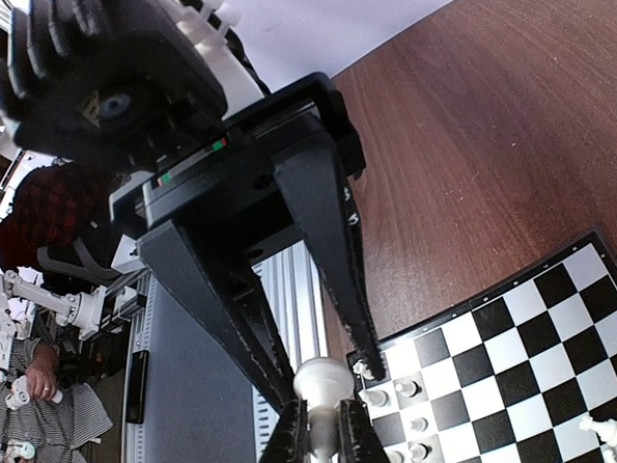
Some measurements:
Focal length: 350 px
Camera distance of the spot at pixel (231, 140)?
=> 118 millimetres from the camera.
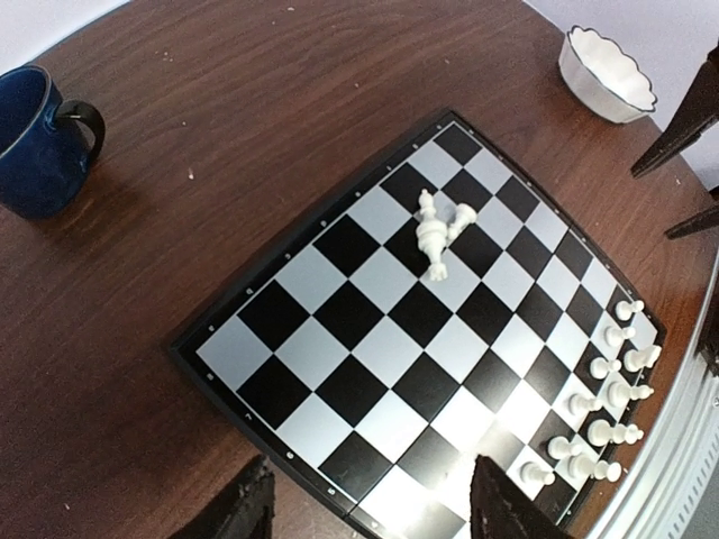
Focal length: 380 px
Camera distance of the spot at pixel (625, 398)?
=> 235 millimetres from the camera.
